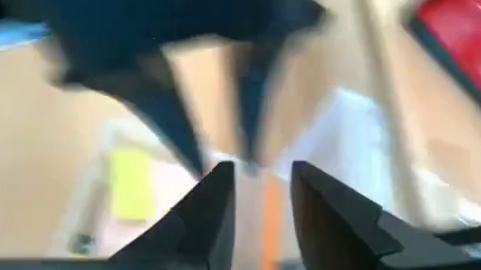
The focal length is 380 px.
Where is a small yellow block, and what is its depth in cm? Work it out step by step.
Location: (132, 182)
Edge pixels: (131, 148), (131, 222)
Apparent size = 222 - 148 = 74 px
Real size ≈ 5.1 cm
Depth = focal length * real size / apparent size = 380 * 5.1 / 74 = 26.2 cm
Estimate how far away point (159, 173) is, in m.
0.28
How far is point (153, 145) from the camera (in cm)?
28.2
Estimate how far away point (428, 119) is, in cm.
20.2
